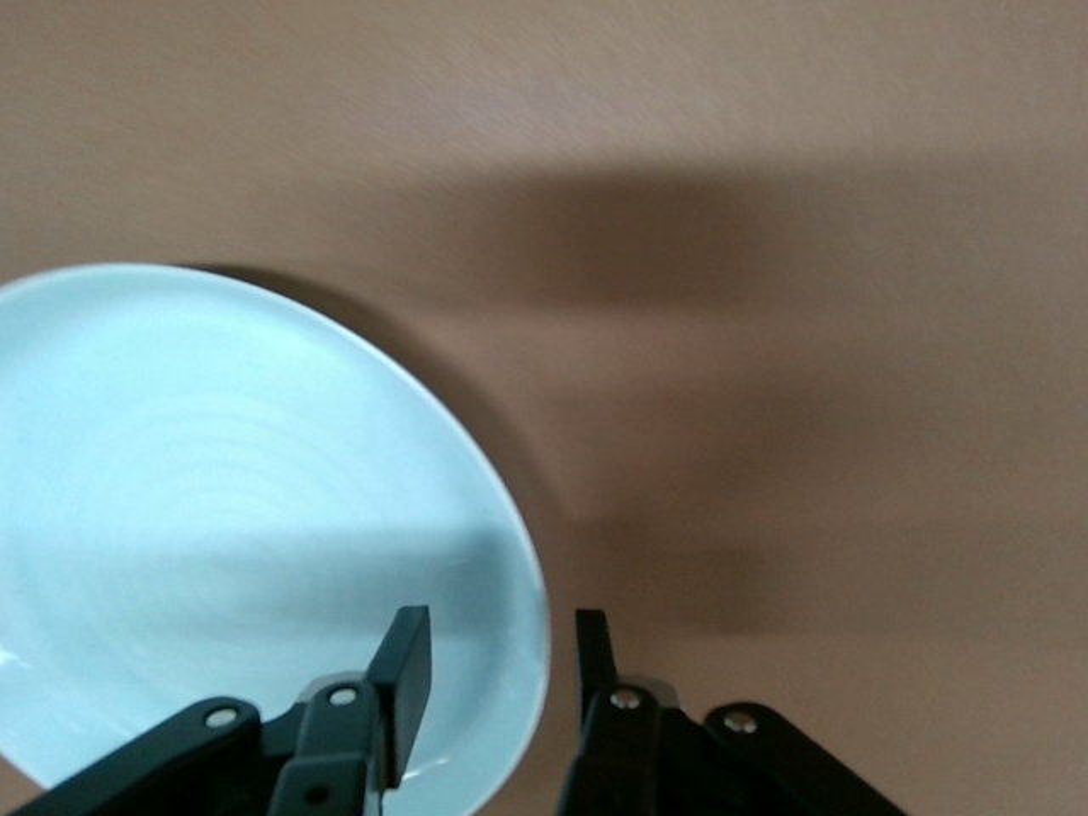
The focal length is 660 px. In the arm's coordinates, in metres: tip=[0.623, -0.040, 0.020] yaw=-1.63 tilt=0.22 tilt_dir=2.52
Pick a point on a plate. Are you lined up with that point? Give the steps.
Plate: at (232, 485)
Going straight down, the gripper lands at: (512, 621)
Error right in the picture ≈ -0.075 m
Error up in the picture ≈ 0.035 m
Picture right, in the arm's axes = (cos(yaw), sin(yaw)) = (cos(-1.63), sin(-1.63)) = (-0.059, -0.998)
Picture up, in the arm's axes = (-sin(yaw), cos(yaw)) = (0.998, -0.059)
Move = error right * picture right + error up * picture up = -0.075 * (-0.059, -0.998) + 0.035 * (0.998, -0.059) = (0.039, 0.073) m
Goal = tip + move = (0.623, -0.040) + (0.039, 0.073) = (0.662, 0.033) m
Distance to move = sqrt(0.039^2 + 0.073^2) = 0.083 m
Lined up (within 0.02 m)? 0.083 >= 0.02, so no
